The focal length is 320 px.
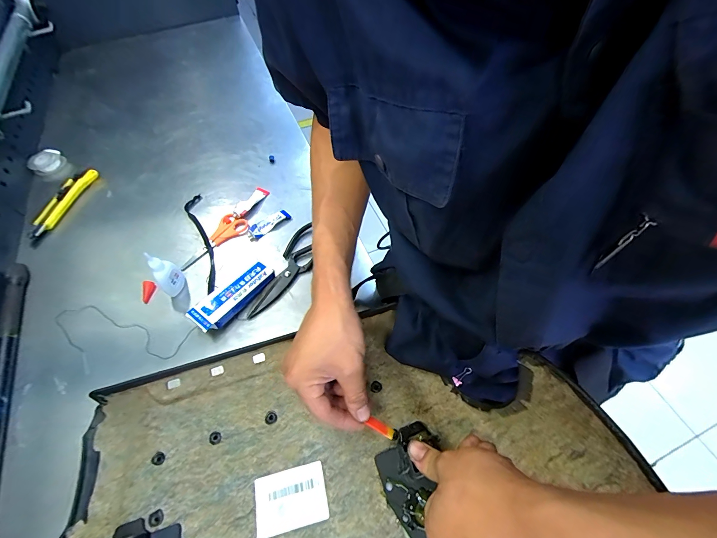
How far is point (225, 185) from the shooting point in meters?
0.609

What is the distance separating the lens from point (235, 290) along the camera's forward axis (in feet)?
1.481

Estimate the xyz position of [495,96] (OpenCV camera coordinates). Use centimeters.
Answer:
(6.9, -8.7, 15.9)

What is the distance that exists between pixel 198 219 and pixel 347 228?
0.342m

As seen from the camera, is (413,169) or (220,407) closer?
(413,169)

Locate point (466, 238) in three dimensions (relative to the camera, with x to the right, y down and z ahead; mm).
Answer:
(85, -24, 250)

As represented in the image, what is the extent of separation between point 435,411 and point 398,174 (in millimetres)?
283

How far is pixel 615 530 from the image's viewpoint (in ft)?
0.465

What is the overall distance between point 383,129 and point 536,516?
0.246 meters

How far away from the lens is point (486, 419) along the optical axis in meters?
0.352

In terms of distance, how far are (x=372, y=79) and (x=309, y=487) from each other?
1.195 ft

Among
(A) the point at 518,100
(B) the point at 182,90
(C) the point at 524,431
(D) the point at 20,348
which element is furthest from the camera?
(B) the point at 182,90

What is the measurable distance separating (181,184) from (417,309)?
515 mm

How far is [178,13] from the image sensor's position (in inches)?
38.44

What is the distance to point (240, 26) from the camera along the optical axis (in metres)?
0.992

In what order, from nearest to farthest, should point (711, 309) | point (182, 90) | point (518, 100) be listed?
point (518, 100)
point (711, 309)
point (182, 90)

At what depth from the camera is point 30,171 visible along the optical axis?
22.55 inches

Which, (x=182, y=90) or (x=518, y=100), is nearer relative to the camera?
(x=518, y=100)

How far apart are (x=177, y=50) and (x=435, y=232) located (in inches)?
42.62

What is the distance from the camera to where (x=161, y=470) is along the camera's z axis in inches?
12.81

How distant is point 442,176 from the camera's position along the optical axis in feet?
0.630

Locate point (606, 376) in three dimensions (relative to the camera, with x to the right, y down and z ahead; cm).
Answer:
(25.4, 11.0, 32.3)

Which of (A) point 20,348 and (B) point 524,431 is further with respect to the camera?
(A) point 20,348
